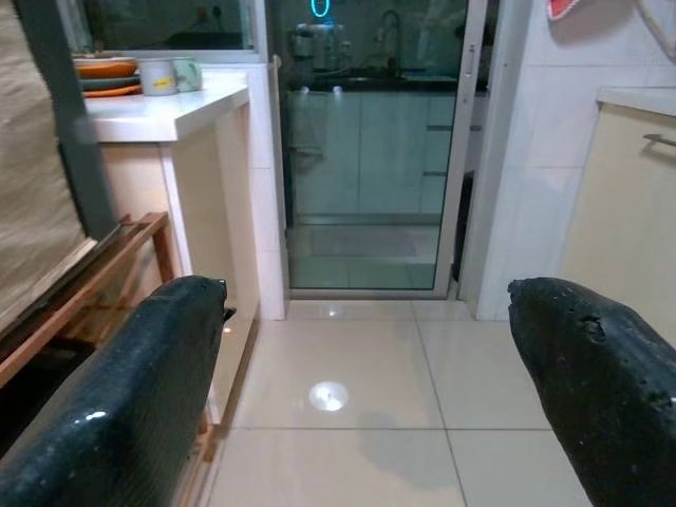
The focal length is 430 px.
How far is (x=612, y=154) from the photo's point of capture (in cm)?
105.5

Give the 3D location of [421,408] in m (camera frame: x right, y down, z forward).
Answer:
(0.219, 0.410, 1.090)

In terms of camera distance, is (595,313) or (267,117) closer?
(595,313)

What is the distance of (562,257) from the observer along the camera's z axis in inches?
50.22

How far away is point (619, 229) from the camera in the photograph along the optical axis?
1.03m

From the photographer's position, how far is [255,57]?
1.11 metres

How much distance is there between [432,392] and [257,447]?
18.56 inches

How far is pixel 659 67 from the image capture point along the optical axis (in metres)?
1.05

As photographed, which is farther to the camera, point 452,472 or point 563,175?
point 563,175

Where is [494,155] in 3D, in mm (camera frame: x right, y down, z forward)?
(457, -265, 1229)

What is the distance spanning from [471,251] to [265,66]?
2.773ft

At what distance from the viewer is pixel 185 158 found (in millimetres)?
747

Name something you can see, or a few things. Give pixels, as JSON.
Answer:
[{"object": "white bench", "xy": [170, 112]}]

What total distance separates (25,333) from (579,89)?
124.3 centimetres

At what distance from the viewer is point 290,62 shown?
1253mm

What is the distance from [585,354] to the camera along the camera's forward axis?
0.238 feet

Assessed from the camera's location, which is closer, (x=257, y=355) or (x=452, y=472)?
(x=452, y=472)

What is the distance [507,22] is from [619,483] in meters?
1.31
